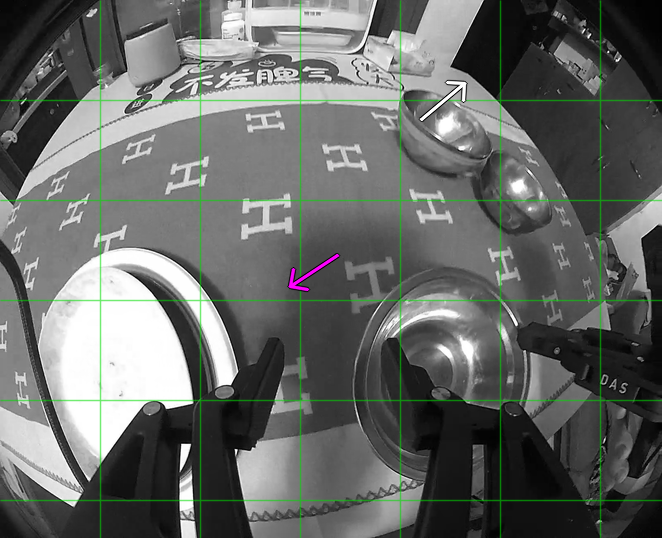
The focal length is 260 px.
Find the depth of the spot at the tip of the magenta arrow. 20.1 cm
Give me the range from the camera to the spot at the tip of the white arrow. 45.6 cm
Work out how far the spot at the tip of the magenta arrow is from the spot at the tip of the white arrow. 71.0 cm
